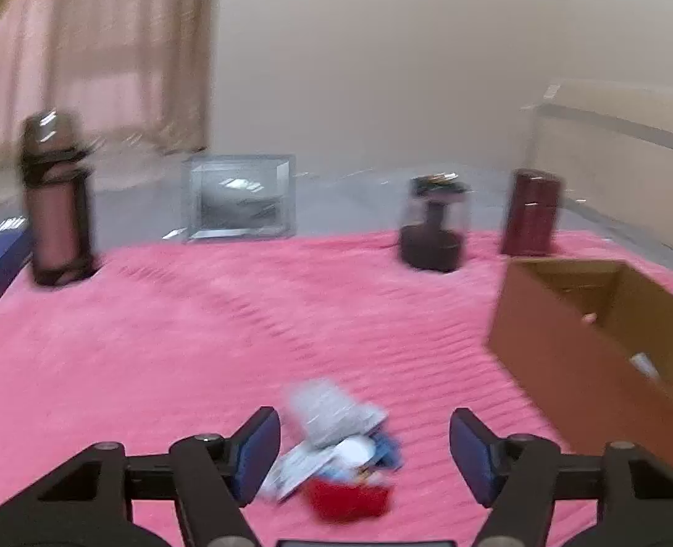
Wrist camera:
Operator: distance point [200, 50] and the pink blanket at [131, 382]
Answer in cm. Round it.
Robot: 174 centimeters.
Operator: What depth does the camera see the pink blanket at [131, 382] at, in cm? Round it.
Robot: 47 centimeters.
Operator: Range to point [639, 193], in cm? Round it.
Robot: 121 centimeters.
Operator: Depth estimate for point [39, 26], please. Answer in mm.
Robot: 1560 millimeters.
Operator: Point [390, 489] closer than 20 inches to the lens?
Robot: Yes.
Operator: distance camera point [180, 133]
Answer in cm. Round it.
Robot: 192 centimeters.
